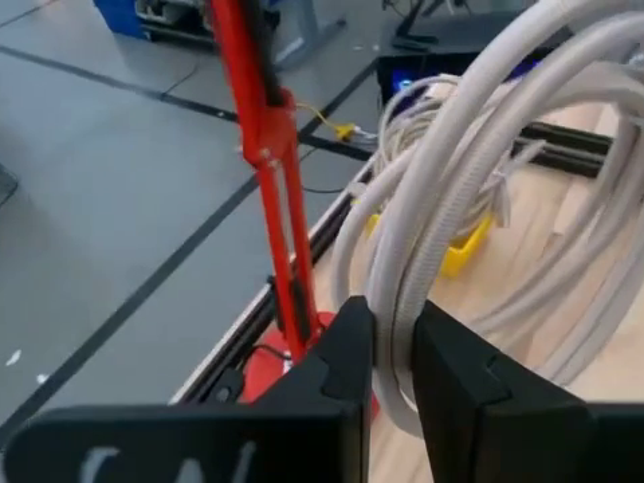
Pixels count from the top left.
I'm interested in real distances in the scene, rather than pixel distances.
distance between pixel column 184, row 263 and pixel column 16, row 395: 0.70 m.
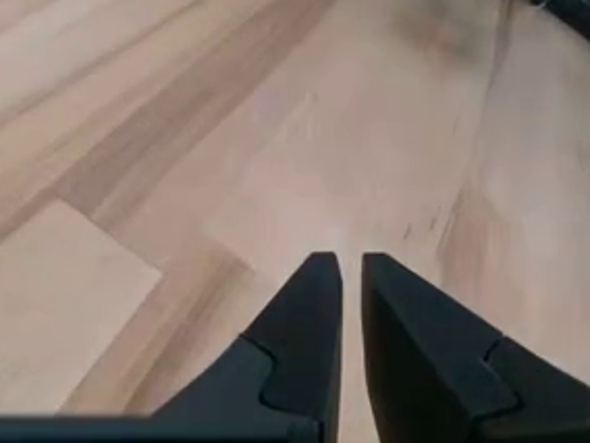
distance between pixel column 28, row 44 and pixel column 204, row 75: 0.07 m.
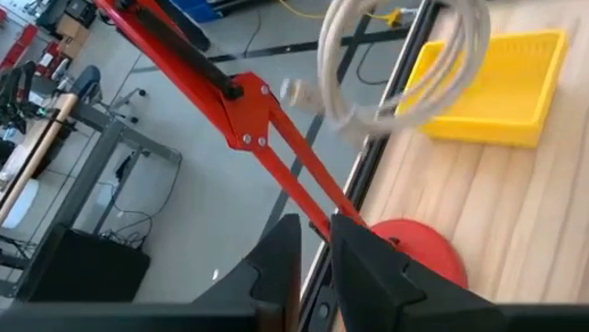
distance between pixel column 517, row 73 and pixel column 106, row 138: 2.41 m.
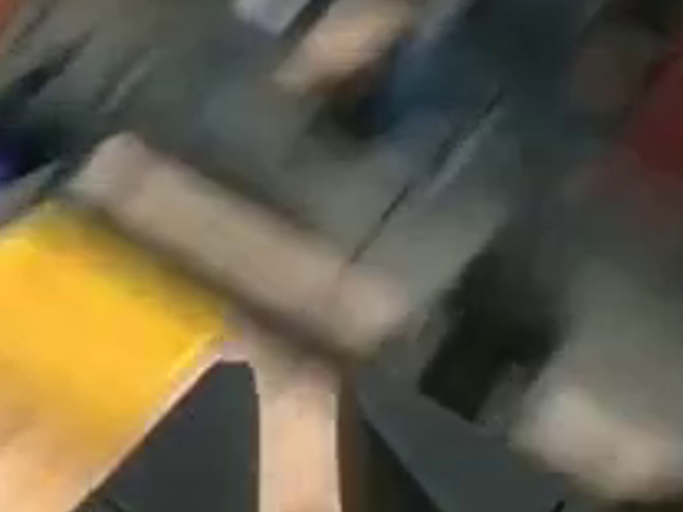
distance between pixel column 267, row 41 and pixel column 421, row 365: 1.60 m.
